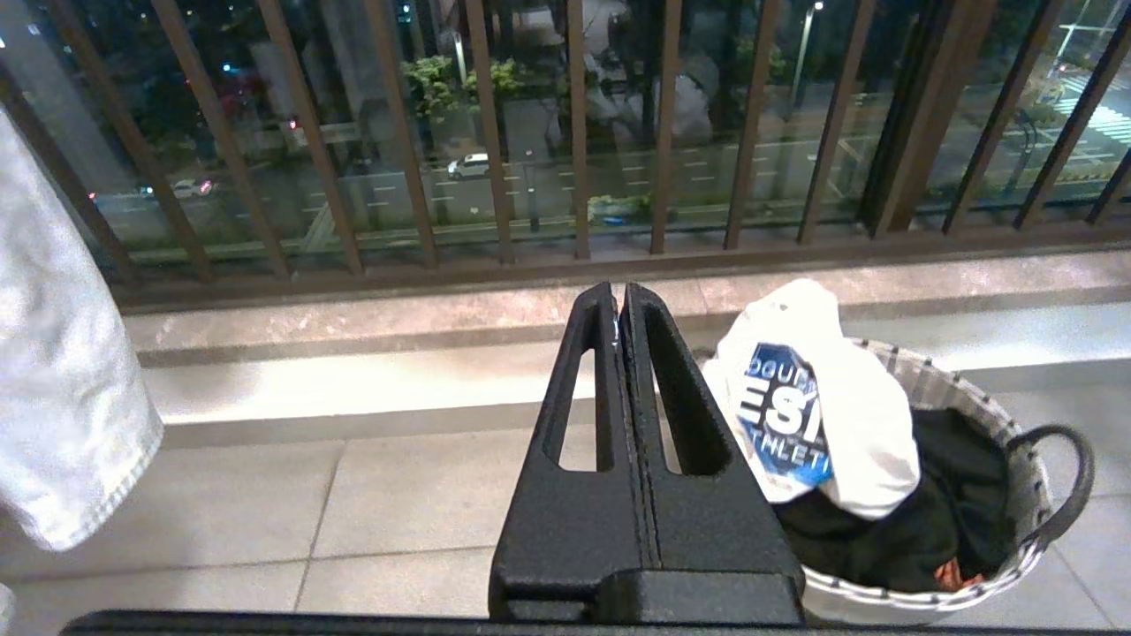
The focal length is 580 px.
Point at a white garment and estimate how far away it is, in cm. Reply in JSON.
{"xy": [810, 398], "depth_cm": 61.6}
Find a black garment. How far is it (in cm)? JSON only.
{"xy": [885, 553], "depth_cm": 60.6}
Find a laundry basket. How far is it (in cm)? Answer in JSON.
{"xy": [838, 601], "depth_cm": 57.2}
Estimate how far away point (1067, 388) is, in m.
1.120
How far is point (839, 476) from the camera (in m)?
0.591
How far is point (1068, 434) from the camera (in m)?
0.583
